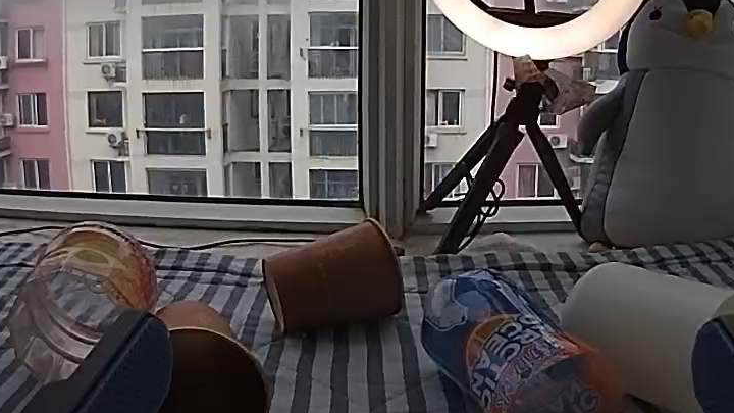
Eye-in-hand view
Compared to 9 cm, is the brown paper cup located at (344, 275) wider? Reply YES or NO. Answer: NO
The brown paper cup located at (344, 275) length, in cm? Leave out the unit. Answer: 9.3
